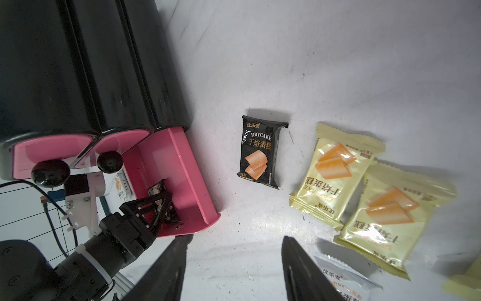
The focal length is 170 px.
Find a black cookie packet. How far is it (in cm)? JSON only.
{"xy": [261, 131], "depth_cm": 18.4}
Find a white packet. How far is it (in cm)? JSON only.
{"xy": [353, 285], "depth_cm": 16.5}
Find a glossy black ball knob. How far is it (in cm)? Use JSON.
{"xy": [109, 160], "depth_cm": 23.2}
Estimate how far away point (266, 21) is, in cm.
18.1
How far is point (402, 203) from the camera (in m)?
0.126
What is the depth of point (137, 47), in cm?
21.1
